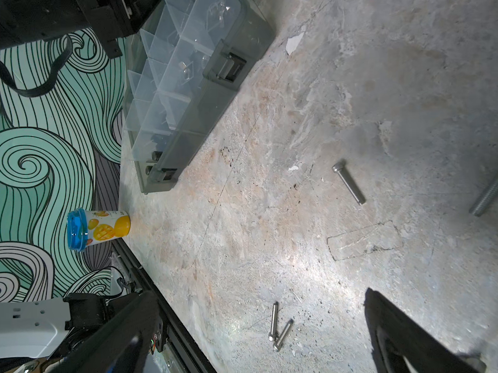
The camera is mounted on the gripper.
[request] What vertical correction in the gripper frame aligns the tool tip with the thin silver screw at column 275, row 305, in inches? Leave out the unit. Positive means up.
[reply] -4.5
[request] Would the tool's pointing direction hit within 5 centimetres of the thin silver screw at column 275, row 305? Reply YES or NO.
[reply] NO.
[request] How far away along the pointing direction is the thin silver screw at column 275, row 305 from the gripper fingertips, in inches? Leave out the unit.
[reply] 3.2
